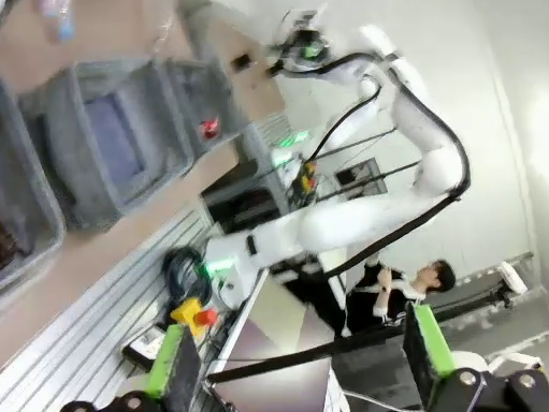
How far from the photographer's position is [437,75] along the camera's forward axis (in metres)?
2.997

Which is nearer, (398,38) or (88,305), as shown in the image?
(88,305)

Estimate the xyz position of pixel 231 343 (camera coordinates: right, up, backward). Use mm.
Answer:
(-111, -353, -953)

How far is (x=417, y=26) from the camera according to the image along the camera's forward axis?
9.515 feet

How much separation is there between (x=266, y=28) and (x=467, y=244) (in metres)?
2.730

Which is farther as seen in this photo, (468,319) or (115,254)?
(468,319)

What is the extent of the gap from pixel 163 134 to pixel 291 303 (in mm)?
778

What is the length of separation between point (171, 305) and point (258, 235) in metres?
0.297

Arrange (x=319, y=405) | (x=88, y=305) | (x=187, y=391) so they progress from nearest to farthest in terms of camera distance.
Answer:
(x=187, y=391) < (x=88, y=305) < (x=319, y=405)

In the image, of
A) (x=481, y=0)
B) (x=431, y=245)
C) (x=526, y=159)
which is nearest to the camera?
(x=481, y=0)

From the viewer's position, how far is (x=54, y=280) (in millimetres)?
443

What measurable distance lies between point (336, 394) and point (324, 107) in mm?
2476

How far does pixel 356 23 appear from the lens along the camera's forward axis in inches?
118.48

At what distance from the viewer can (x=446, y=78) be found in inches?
117.52

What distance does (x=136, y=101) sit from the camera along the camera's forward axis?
2.270ft

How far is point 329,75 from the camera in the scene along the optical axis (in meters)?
0.985

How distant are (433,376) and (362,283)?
2675 millimetres

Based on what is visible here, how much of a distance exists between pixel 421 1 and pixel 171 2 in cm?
256.2

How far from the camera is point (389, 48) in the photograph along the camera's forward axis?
932 mm

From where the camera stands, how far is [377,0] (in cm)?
289.8

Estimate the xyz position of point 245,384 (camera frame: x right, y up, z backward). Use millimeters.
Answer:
(-72, -431, -871)

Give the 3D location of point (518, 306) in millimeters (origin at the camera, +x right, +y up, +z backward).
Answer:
(2214, -895, -2971)
